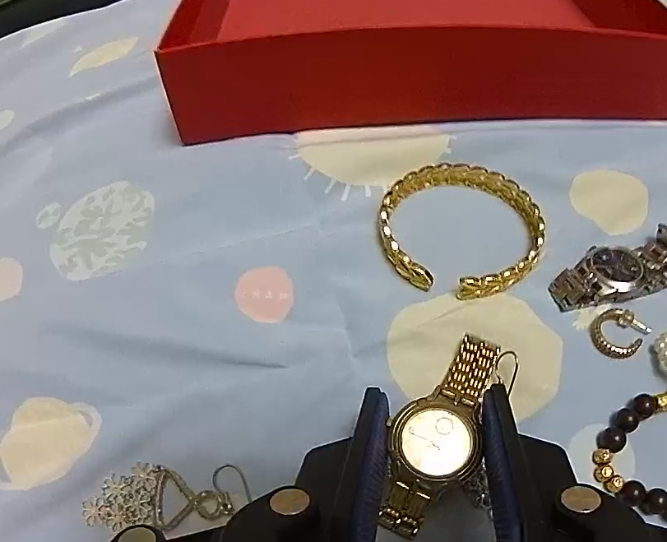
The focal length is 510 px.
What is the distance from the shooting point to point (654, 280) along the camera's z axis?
0.16 meters

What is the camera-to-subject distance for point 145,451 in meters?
0.14

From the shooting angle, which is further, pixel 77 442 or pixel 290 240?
pixel 290 240

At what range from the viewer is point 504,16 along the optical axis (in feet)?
0.90

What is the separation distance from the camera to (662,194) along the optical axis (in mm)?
180

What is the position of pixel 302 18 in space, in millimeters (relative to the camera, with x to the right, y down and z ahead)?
(-25, -152, 283)

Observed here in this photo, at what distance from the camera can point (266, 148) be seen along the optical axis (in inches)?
8.22

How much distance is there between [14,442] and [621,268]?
219 mm

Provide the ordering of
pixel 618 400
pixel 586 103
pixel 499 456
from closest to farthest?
pixel 499 456, pixel 618 400, pixel 586 103

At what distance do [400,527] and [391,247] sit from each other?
0.09 m

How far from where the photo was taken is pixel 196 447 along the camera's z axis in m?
0.14

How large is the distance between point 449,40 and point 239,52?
0.08 meters

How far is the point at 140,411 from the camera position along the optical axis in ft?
0.48

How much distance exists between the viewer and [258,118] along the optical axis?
0.21 meters

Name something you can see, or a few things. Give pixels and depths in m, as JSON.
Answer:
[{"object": "small silver snowflake pendant", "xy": [129, 496], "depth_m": 0.132}, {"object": "round gold-cased wristwatch", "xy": [433, 442], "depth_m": 0.107}]

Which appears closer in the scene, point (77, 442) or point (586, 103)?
point (77, 442)

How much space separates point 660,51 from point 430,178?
0.401 feet

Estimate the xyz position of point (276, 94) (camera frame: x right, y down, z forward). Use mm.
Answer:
(-25, -71, 198)
